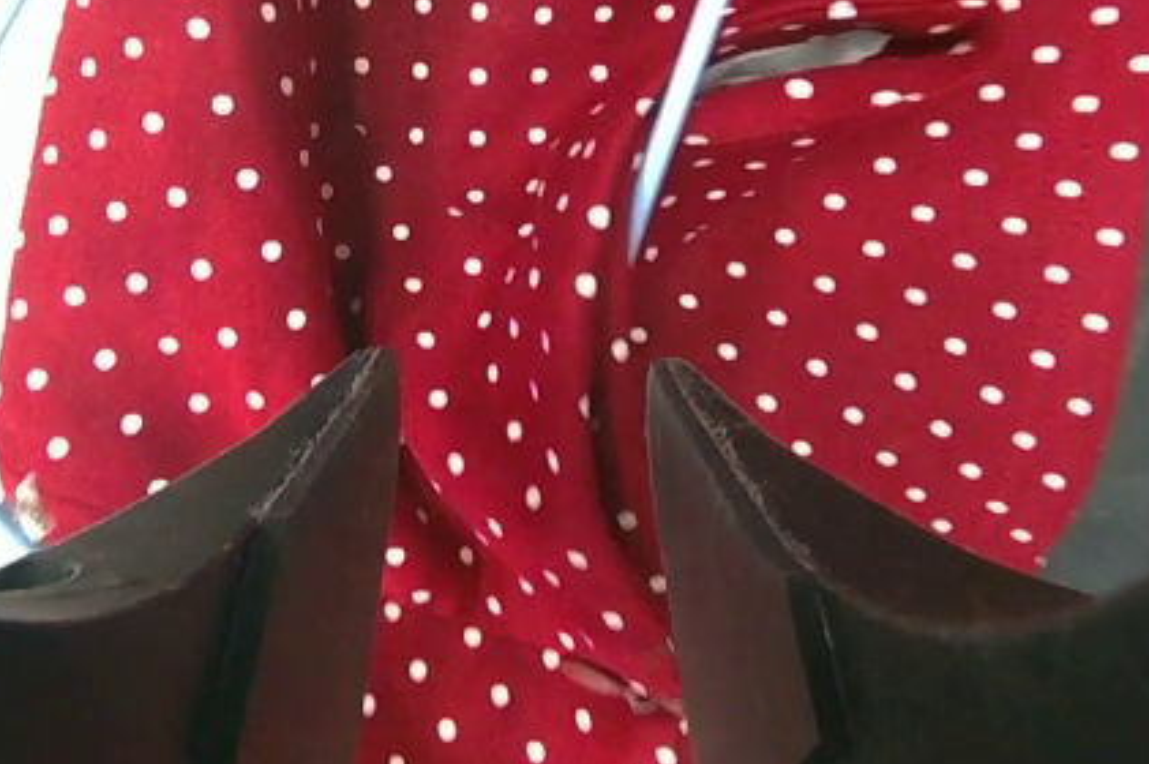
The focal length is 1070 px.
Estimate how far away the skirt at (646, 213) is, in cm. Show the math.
Actual size ≈ 20.6 cm
Edges: (45, 110), (1134, 298)
Size in the image = √((1134 - 45)² + (298 - 110)²) = 1105 px
Distance = focal length · actual size / size in the image = 1070 · 20.6 / 1105 = 19.9 cm
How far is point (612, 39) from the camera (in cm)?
19.8
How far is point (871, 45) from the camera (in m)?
0.200
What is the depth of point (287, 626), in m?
0.082
